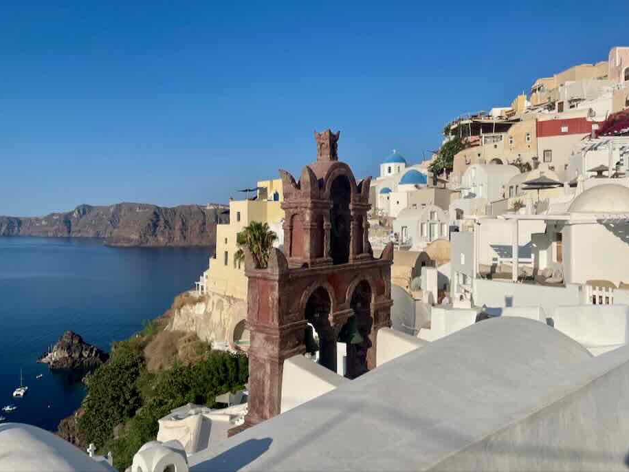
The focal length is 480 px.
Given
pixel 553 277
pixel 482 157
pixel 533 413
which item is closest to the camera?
pixel 533 413

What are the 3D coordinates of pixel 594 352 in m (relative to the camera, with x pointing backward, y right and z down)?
(-10.51, 6.17, 2.56)

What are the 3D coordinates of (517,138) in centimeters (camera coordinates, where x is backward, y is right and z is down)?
(-5020, 2129, -1021)

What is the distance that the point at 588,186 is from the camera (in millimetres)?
22731

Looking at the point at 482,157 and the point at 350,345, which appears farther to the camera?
the point at 482,157

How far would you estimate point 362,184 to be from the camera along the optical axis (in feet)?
36.7

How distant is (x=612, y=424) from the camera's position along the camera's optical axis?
734cm

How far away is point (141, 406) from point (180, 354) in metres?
7.44

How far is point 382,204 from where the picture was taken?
207 feet

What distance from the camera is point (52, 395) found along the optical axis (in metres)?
46.3

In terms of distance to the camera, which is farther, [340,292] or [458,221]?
[458,221]

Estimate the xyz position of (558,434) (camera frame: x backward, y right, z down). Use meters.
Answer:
(-6.30, 3.22, 2.61)

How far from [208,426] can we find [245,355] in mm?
9836

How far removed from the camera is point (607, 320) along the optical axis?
11.2m

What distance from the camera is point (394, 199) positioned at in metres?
58.3

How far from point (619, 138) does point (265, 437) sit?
27.6 metres

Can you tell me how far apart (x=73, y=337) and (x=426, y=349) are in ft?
184

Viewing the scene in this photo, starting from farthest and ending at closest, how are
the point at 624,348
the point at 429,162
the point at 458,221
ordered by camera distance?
the point at 429,162 → the point at 458,221 → the point at 624,348

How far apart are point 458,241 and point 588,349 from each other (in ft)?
46.6

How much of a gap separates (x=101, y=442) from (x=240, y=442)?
28995 millimetres

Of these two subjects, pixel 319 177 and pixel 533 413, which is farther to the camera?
pixel 319 177

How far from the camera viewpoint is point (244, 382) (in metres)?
22.8

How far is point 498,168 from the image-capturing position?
42418mm
